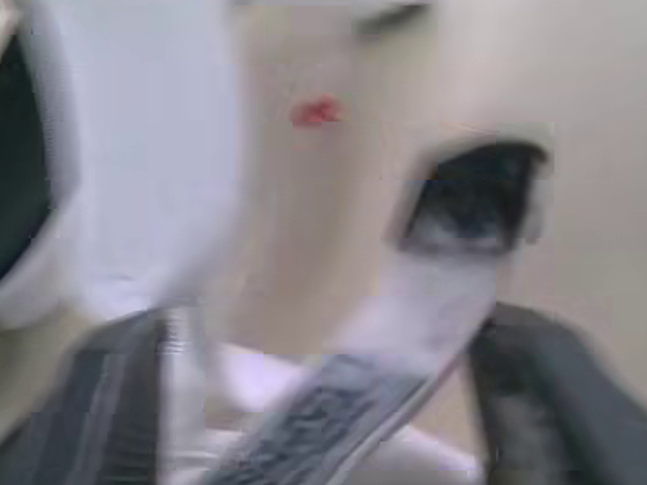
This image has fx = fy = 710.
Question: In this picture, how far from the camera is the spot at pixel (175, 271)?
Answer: Roughly 11.5 cm.

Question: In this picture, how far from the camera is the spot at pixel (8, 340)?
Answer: Roughly 22.7 cm.

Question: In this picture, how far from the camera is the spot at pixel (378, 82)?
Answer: Roughly 19.3 cm.

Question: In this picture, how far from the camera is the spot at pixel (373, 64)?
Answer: Roughly 19.6 cm.

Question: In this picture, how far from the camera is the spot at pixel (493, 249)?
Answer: Roughly 9.5 cm.

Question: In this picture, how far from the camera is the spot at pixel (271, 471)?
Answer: Roughly 8.6 cm.

